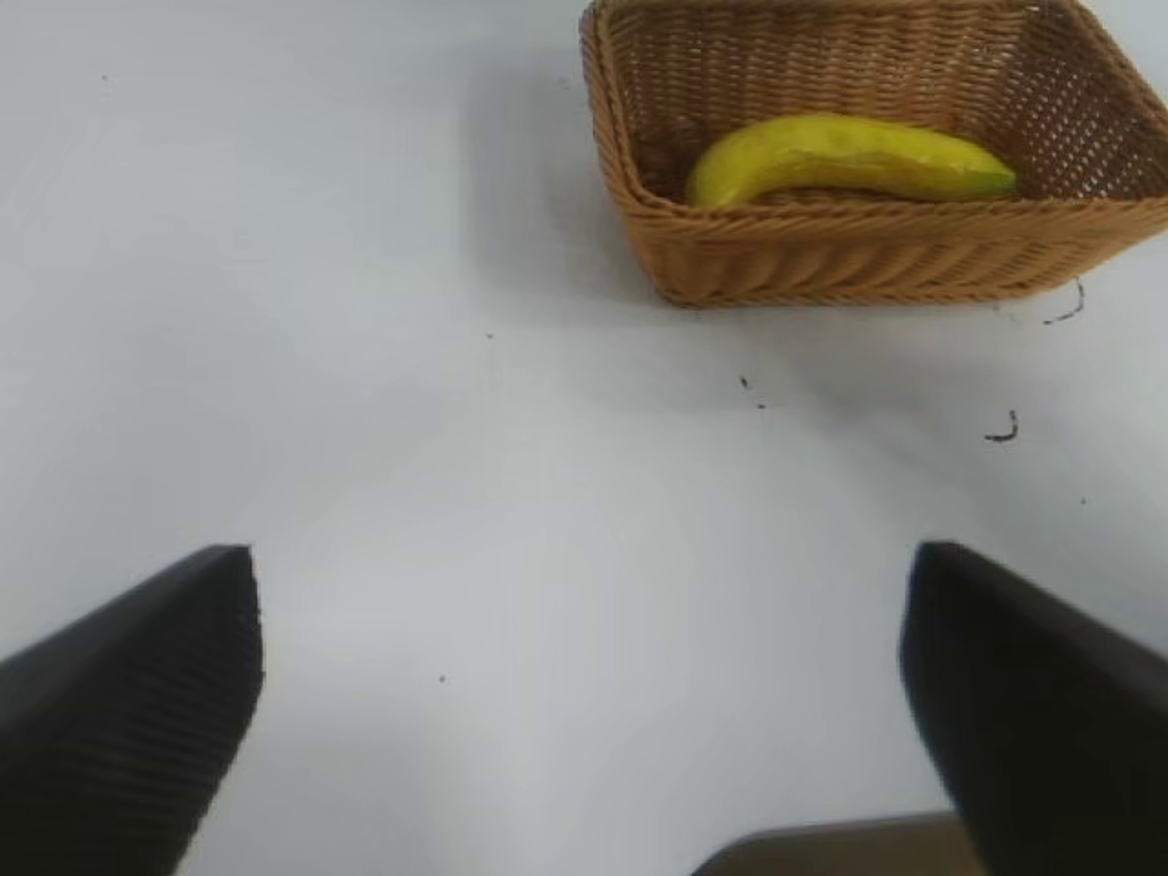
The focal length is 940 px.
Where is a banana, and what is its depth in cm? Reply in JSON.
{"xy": [849, 159], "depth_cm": 44.4}
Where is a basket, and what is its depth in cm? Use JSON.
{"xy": [858, 265], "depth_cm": 40.0}
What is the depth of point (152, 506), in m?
0.354
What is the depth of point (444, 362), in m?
0.406
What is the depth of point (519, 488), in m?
0.371
